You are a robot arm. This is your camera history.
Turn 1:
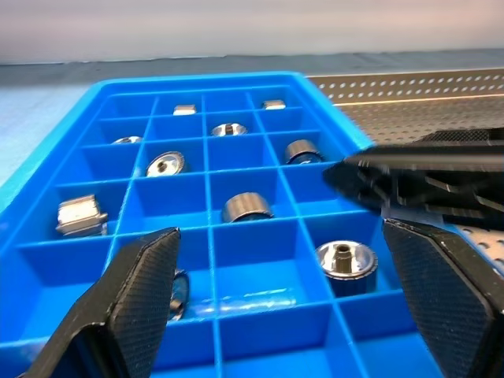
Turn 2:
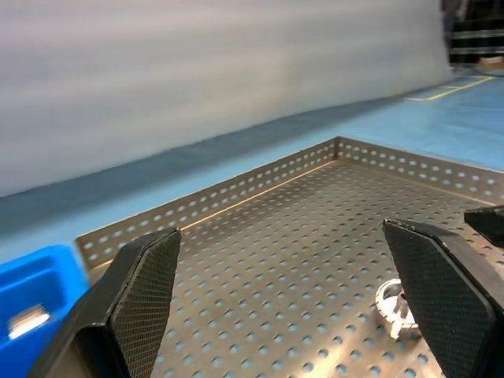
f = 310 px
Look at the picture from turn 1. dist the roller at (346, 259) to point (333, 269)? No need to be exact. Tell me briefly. roughly 1 centimetre
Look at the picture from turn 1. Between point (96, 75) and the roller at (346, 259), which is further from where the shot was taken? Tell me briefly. I think point (96, 75).
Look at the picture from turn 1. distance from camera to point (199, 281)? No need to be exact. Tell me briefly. 18 centimetres.
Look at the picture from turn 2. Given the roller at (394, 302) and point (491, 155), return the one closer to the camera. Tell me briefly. I'd say the roller at (394, 302).
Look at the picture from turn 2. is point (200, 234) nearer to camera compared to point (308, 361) no
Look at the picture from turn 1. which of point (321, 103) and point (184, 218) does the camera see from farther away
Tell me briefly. Farther: point (321, 103)
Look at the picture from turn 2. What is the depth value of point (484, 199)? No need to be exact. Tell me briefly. 37 centimetres or so.
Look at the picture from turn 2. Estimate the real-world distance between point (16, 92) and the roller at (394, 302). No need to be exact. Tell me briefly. Close to 57 centimetres.
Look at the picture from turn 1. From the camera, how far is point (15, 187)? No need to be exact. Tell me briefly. 17 centimetres from the camera.
